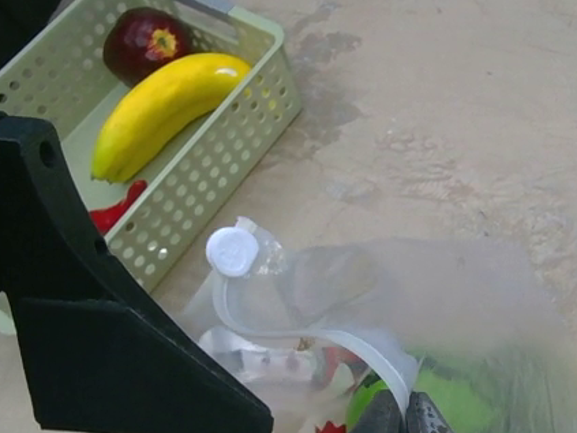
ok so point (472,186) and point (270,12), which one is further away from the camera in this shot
point (270,12)

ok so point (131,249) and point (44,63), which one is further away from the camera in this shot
point (44,63)

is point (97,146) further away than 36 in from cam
No.

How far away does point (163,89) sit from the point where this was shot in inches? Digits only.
20

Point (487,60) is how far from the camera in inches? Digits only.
20

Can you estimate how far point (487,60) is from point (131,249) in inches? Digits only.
13

